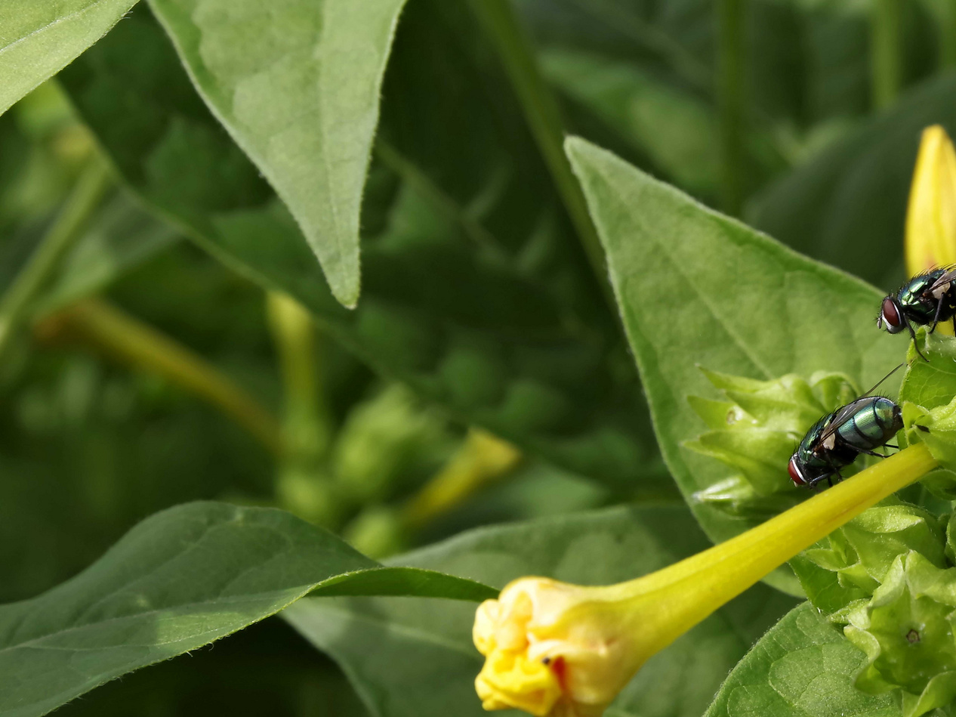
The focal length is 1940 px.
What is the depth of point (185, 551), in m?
0.152
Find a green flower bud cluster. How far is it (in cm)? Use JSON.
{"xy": [761, 434], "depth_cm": 15.4}
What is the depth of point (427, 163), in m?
0.228
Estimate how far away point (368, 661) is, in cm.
17.4
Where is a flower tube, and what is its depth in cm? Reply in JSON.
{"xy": [650, 610], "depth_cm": 14.0}
